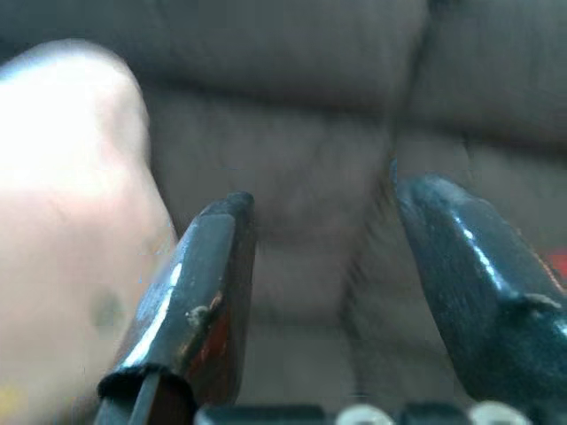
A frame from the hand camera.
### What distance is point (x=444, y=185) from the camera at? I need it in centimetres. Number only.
8

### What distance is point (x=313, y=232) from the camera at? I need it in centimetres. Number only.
50

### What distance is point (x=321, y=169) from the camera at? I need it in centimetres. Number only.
49

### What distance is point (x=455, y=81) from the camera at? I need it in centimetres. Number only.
44

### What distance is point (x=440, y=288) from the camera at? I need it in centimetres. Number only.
7

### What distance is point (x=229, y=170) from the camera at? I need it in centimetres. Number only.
48

